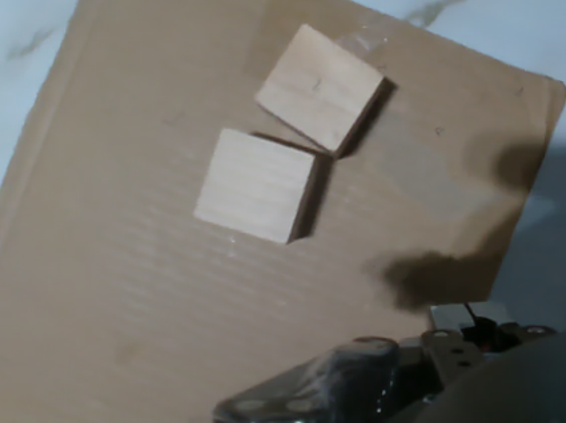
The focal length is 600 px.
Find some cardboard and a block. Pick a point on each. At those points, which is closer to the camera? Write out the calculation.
Cardboard: at (136, 309), depth ≈ 35.4 cm
Block: at (320, 85), depth ≈ 30.5 cm
Depths: 30.5 < 35.4
Answer: block
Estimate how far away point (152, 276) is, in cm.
35.5
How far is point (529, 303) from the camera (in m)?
0.357
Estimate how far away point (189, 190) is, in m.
0.355
